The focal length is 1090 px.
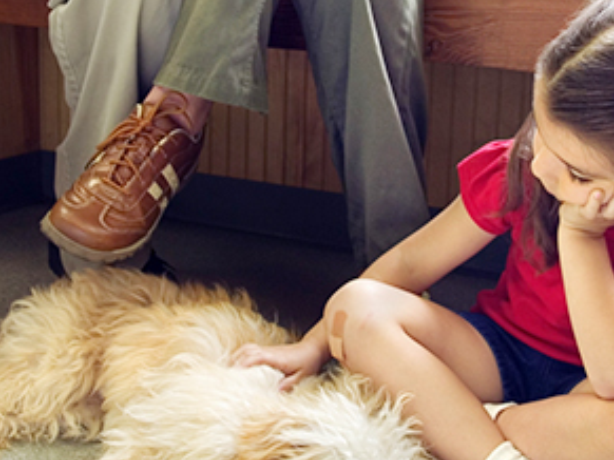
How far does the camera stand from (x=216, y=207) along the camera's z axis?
2.33 meters

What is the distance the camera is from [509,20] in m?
1.40

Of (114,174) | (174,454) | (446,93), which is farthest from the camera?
(446,93)

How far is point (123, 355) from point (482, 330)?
1.39 feet

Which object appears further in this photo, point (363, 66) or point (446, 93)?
point (446, 93)

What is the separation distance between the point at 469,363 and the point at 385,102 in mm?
363

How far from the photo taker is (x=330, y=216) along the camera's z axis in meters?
2.22

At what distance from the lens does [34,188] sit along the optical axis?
2457 mm

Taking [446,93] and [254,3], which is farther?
[446,93]

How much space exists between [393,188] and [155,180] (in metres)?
0.32

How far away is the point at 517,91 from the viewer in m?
2.02

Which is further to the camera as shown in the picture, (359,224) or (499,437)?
(359,224)

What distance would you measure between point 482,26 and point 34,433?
764 mm

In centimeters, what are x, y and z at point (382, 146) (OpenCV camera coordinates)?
(10, -11, 143)

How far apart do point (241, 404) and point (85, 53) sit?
2.12 ft

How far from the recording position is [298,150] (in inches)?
88.0

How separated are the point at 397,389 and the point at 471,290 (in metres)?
0.83

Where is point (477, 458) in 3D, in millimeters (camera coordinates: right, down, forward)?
(182, 243, 1166)

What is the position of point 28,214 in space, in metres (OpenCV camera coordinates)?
(-0.60, -0.03, 2.35)

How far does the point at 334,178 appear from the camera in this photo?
7.25ft

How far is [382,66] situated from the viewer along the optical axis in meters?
1.40

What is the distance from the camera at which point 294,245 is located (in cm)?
222

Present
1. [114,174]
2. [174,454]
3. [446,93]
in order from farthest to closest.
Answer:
[446,93], [114,174], [174,454]
